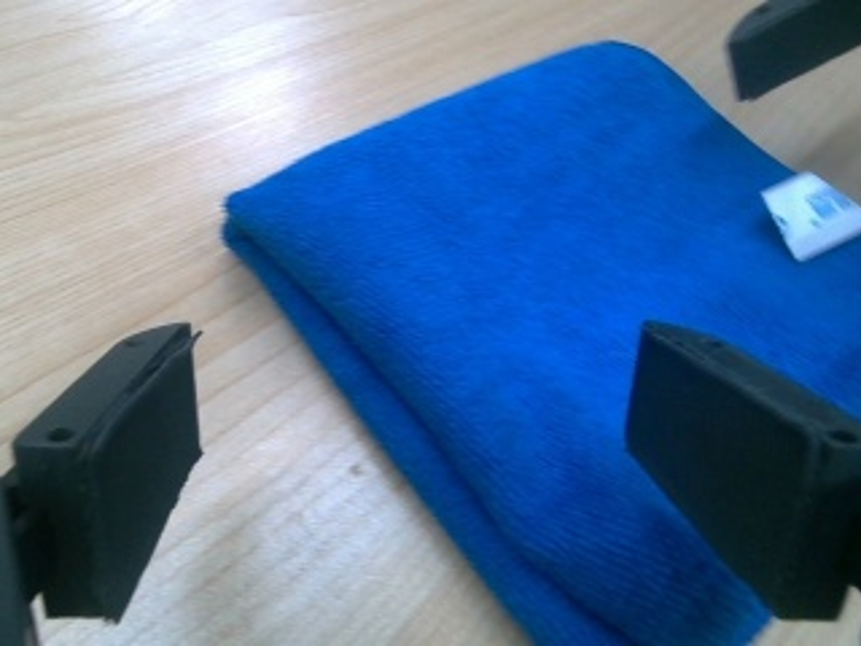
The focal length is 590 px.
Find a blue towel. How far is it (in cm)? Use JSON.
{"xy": [469, 246], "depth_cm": 14.9}
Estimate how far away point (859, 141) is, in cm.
21.5
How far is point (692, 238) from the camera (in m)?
0.161
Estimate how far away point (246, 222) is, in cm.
14.4
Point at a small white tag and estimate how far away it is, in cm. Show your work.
Pixel: (819, 219)
Endpoints: (805, 174), (838, 244)
Span in pixels = √((838 - 805)² + (244 - 174)²) = 77 px
Actual span ≈ 2.1 cm
Distance from the camera = focal length × actual span / span in pixels = 590 × 2.1 / 77 = 16.1 cm
